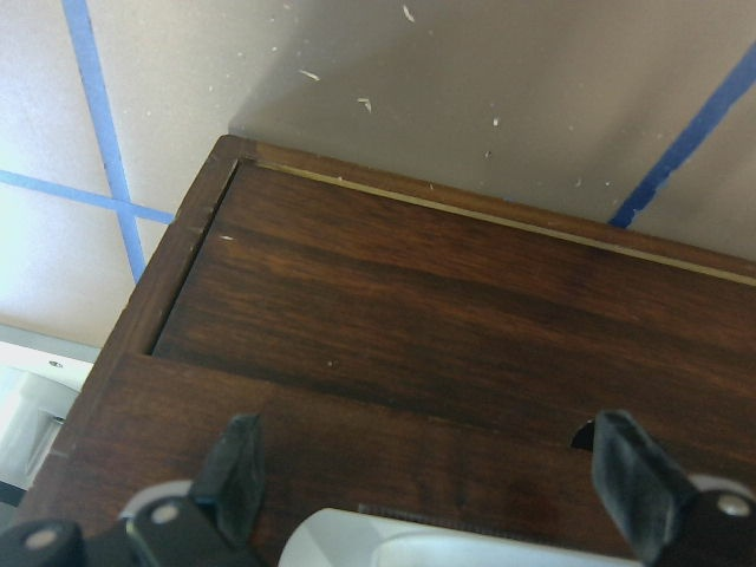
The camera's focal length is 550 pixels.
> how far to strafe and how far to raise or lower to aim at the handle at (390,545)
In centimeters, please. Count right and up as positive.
[-1.0, -2.7]
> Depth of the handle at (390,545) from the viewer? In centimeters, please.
14.4
